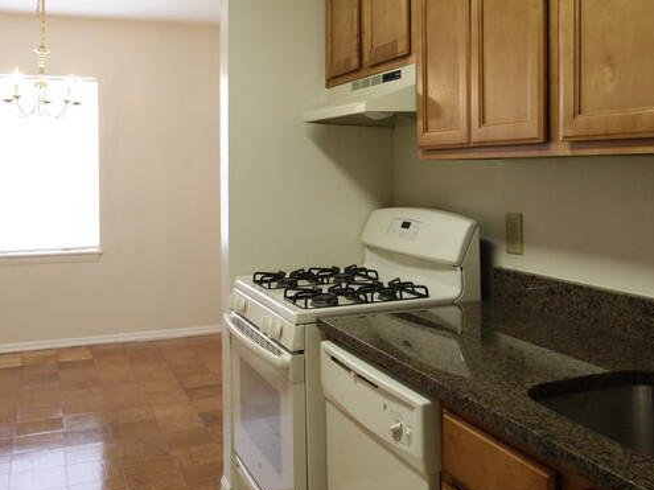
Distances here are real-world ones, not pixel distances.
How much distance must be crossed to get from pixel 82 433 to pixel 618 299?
9.00ft

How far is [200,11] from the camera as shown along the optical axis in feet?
16.8

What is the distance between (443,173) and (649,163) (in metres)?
0.93

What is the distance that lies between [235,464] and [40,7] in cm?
362

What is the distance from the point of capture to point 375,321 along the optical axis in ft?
6.60

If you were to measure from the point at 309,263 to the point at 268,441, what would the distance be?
74cm

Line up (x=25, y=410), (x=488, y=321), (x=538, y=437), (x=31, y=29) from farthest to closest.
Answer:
(x=31, y=29) → (x=25, y=410) → (x=488, y=321) → (x=538, y=437)

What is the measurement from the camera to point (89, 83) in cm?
535

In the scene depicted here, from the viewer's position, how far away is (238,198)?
2.70m

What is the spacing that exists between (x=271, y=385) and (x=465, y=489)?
0.98 metres

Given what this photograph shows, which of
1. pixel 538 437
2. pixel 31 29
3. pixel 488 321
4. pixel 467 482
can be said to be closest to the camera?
pixel 538 437

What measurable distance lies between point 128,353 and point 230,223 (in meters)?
2.85

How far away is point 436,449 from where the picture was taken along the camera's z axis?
1529 millimetres

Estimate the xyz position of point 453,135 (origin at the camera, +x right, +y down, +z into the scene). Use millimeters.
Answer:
(355, -307, 2024)

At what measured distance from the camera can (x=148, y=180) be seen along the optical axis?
552cm

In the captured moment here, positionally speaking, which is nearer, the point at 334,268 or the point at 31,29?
the point at 334,268

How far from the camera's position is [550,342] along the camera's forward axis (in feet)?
5.76

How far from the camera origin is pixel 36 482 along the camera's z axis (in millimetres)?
3011

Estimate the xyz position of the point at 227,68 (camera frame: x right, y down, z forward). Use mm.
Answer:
(-367, -655, 2664)

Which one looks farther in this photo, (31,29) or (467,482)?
(31,29)

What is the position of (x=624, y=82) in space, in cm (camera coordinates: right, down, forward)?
(59, -32, 143)

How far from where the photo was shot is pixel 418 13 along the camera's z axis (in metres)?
2.18

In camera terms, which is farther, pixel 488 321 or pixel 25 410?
pixel 25 410
